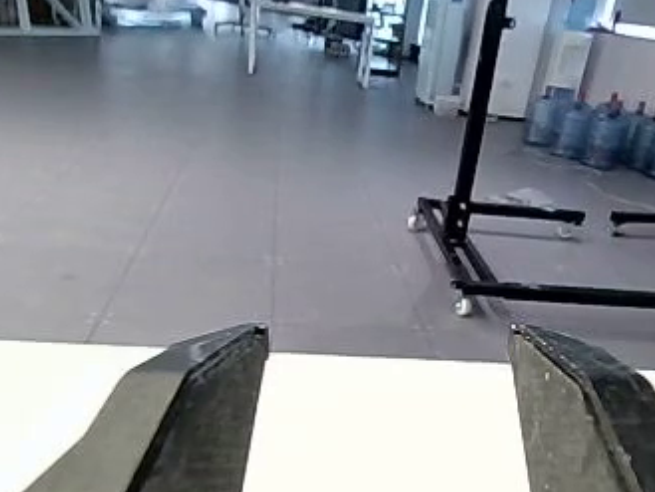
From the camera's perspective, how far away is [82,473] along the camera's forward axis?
0.202 ft

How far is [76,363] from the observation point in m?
0.372

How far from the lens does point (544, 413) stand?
80mm

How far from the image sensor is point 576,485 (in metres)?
0.067

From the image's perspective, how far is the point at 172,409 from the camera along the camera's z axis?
69 millimetres

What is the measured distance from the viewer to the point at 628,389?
66mm
